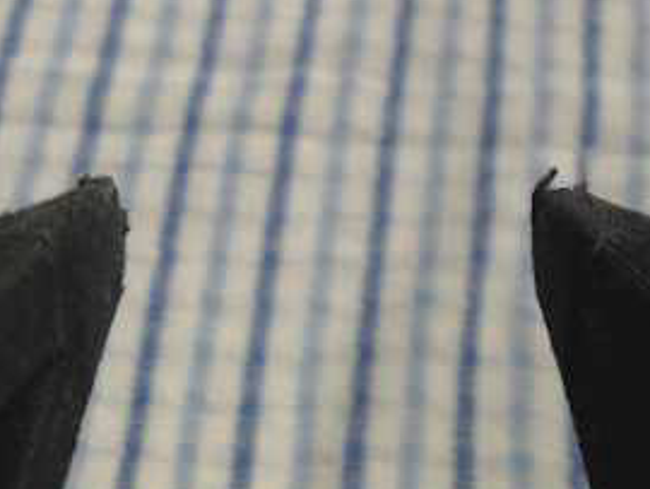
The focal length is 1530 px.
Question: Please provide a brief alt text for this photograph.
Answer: Striped cloth between two dark gripper fingers

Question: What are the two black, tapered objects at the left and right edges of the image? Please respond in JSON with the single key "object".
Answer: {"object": "gripper fingers"}

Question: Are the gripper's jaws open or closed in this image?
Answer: The gripper's jaws are open.

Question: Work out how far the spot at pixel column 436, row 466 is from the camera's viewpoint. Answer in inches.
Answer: 13.7 in

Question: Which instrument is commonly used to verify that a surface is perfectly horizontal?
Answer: A spirit level

